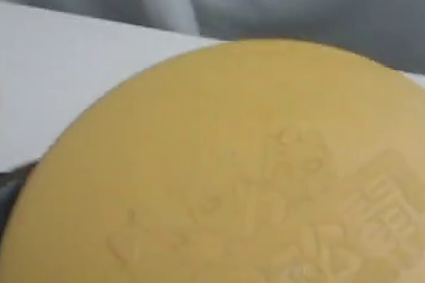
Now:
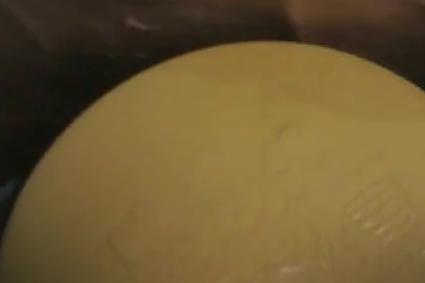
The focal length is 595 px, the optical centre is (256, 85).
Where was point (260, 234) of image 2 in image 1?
moved
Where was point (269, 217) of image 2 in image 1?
moved
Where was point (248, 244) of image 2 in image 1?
moved
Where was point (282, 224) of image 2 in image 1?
moved
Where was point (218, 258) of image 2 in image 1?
moved
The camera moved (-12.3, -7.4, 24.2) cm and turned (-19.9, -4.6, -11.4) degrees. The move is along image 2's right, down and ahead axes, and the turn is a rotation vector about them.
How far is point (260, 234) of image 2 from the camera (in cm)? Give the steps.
In image 1: it moved, so can't triangulate
Depth ≈ 7.6 cm
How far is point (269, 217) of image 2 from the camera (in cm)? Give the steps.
In image 1: it moved, so can't triangulate
Depth ≈ 7.8 cm
